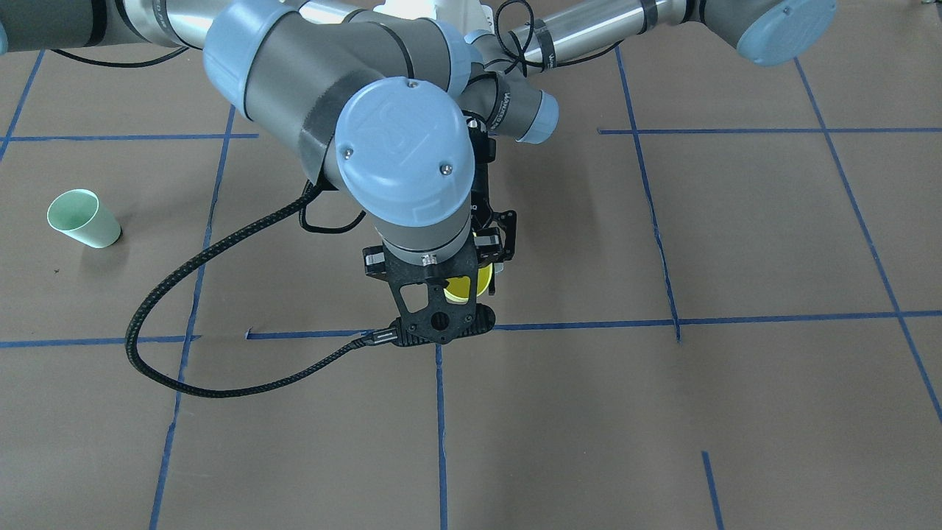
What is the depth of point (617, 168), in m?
0.980
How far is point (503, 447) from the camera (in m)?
0.761
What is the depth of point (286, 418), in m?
0.769
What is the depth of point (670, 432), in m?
0.781
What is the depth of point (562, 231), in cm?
92.0
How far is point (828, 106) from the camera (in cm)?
107.1
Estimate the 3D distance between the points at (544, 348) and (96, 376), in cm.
70.1
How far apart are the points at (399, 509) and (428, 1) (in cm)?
83.3
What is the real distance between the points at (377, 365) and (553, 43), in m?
0.571
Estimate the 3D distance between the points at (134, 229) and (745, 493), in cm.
107.8
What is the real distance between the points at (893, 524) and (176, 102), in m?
1.416
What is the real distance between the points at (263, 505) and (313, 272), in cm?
36.2
